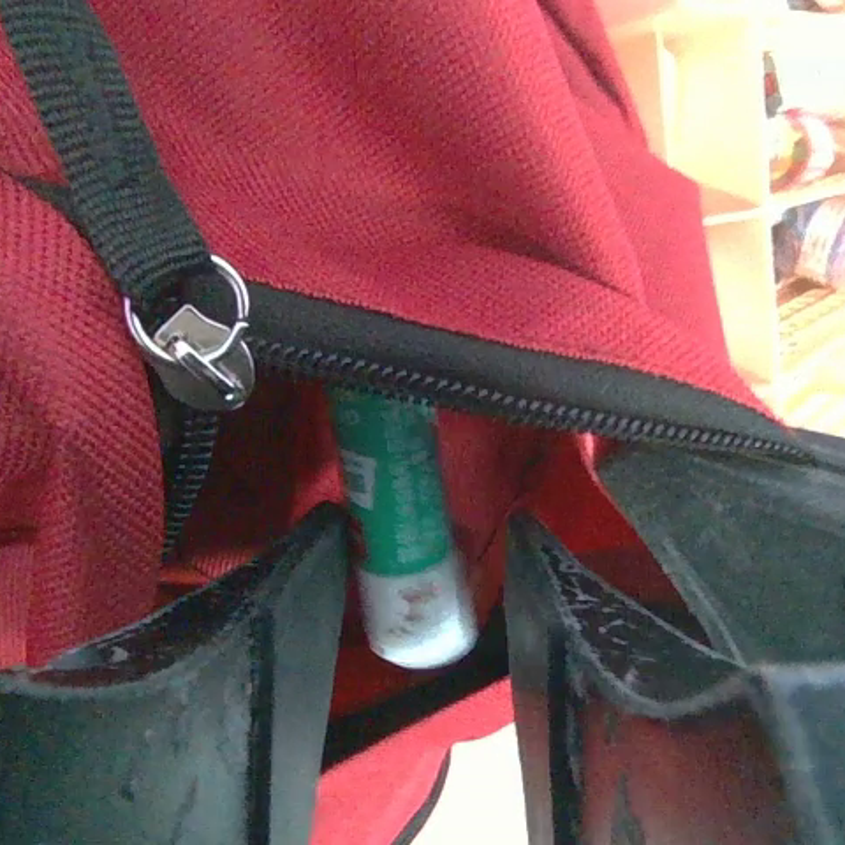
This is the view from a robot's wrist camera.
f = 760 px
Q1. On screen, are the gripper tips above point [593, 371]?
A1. no

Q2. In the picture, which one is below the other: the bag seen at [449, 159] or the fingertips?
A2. the fingertips

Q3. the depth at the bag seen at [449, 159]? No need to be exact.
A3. roughly 9 cm

